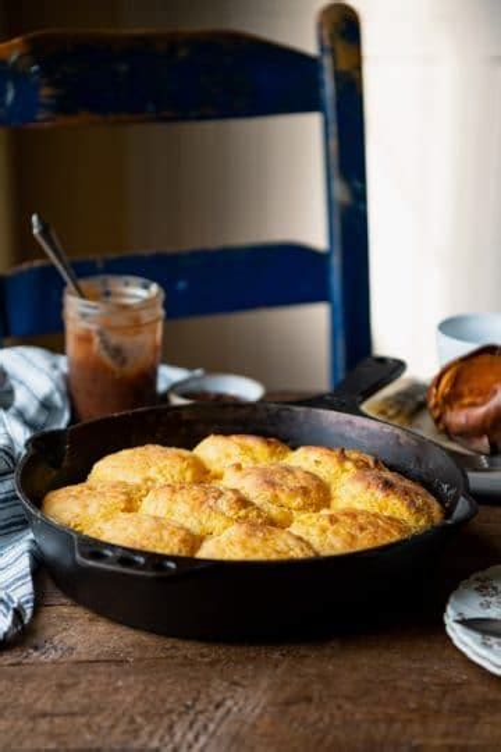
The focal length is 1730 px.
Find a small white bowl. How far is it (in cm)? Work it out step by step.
Location: (216, 387)
Opposite edges: (169, 390), (263, 386)
Size in the image = √((263 - 169)² + (390 - 386)²) = 94 px
Real size ≈ 7.2 cm
Depth = focal length · real size / size in the image = 1730 · 7.2 / 94 = 132.5 cm
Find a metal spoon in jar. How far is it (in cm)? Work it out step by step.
Location: (71, 282)
Opposite edges: (32, 215), (121, 366)
Size in the image = √((121 - 32)² + (366 - 215)²) = 175 px
Real size ≈ 12.7 cm
Depth = focal length · real size / size in the image = 1730 · 12.7 / 175 = 125.5 cm
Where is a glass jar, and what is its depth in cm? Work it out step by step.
Location: (113, 344)
Opposite edges: (105, 414), (120, 276)
Size in the image = √((120 - 105)² + (414 - 276)²) = 139 px
Real size ≈ 10.1 cm
Depth = focal length · real size / size in the image = 1730 · 10.1 / 139 = 125.7 cm
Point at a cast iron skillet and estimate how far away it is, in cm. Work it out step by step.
Location: (238, 584)
Opposite edges: (38, 538), (472, 500)
Size in the image = √((472 - 38)² + (538 - 500)²) = 436 px
Real size ≈ 23.6 cm
Depth = focal length · real size / size in the image = 1730 · 23.6 / 436 = 93.6 cm
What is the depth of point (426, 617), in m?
0.98
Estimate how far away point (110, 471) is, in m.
1.06
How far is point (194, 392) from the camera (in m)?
1.31
